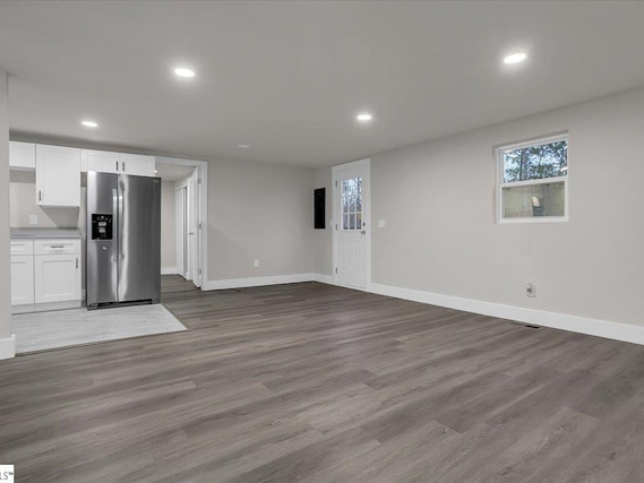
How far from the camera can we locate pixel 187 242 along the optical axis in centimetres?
751

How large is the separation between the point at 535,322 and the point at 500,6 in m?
3.19

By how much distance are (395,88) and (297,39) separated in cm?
118

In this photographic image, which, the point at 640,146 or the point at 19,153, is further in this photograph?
the point at 19,153

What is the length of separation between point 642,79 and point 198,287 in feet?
20.9

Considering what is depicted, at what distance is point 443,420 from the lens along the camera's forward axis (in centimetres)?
191

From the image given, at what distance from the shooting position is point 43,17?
2.14 meters

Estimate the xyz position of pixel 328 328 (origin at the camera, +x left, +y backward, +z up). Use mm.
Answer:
(-72, -3741, -919)

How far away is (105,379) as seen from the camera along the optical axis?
96.4 inches

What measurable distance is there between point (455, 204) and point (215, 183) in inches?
158

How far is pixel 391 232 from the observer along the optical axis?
18.7ft

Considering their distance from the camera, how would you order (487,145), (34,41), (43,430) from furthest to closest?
(487,145) → (34,41) → (43,430)

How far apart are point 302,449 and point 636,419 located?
181 cm

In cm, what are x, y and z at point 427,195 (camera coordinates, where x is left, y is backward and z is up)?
(-151, -510, 67)

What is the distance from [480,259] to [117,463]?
4.15m

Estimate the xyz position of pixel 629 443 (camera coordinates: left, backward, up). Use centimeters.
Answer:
(-148, -171, -97)

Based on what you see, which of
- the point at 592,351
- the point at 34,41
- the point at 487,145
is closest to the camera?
the point at 34,41

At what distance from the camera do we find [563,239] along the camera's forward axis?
3.70 metres

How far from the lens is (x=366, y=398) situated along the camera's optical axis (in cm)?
216

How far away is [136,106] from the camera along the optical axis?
366 centimetres

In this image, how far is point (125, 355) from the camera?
2916 millimetres

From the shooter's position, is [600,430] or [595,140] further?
[595,140]

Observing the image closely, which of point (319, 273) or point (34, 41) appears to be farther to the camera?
point (319, 273)
